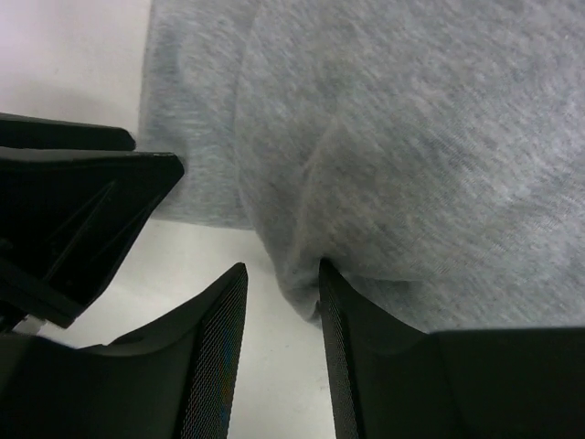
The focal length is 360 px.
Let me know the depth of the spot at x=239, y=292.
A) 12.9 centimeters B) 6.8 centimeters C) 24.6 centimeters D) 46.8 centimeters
A) 12.9 centimeters
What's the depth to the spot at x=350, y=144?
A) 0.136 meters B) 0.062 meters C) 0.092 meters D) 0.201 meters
A) 0.136 meters
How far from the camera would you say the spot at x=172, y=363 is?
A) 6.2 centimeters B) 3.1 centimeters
A) 6.2 centimeters
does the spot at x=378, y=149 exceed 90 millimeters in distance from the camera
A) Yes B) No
A) Yes
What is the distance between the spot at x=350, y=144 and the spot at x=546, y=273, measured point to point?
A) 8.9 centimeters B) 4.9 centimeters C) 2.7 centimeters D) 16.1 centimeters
A) 8.9 centimeters
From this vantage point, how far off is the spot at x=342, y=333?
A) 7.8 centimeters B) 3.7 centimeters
A) 7.8 centimeters
